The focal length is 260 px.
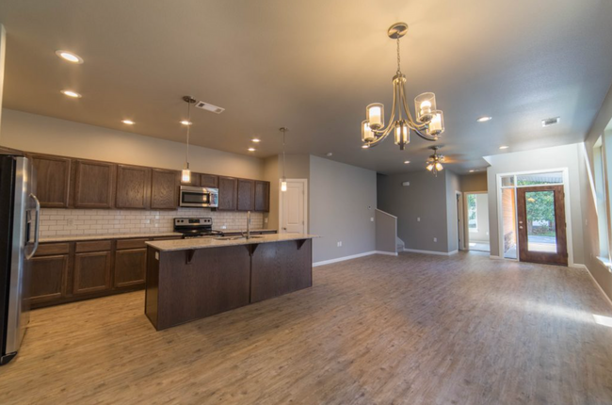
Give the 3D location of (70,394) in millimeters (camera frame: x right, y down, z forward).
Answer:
(-1687, 1370, 1845)

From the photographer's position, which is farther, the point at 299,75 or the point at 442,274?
the point at 442,274

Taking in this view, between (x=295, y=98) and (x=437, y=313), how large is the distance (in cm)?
338

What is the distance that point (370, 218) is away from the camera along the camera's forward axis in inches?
325

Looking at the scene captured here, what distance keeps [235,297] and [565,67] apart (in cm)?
459

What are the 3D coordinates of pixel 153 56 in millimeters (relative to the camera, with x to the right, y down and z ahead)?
(-1486, -1413, 2506)

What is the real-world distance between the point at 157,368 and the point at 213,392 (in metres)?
0.64

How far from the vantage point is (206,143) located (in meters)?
5.40

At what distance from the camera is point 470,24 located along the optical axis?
80.6 inches

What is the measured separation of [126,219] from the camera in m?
4.67

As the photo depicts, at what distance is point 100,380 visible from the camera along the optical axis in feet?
6.56

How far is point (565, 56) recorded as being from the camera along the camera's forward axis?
96.3 inches

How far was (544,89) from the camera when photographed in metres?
3.10

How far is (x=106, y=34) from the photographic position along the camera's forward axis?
220 centimetres

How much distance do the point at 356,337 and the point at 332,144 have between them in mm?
3767

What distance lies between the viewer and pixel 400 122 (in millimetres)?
2535

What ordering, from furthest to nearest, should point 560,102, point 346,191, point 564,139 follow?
point 346,191, point 564,139, point 560,102

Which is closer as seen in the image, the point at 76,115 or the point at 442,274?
the point at 76,115

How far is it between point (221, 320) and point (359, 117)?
11.2ft

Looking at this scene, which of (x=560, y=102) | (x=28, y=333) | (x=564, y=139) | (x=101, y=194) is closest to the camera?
(x=28, y=333)

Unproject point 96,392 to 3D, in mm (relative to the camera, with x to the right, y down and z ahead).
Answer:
(-1520, 1376, 1871)

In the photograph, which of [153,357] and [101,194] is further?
[101,194]

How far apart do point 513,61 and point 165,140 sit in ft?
18.2
